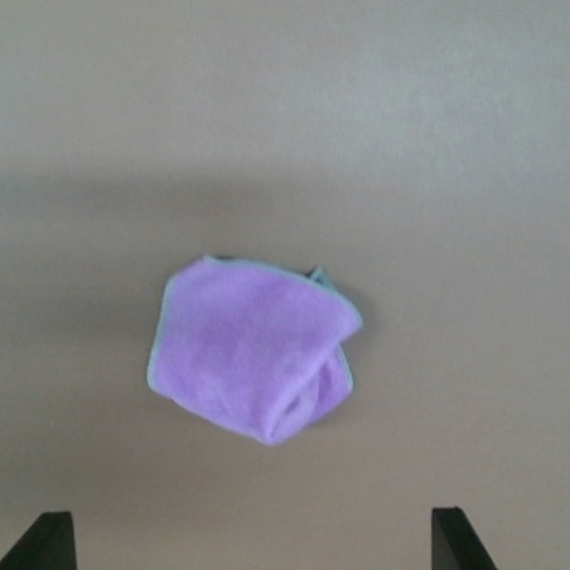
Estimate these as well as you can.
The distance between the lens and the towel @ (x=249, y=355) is 48 cm.
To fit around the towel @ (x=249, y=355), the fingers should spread 16 cm.
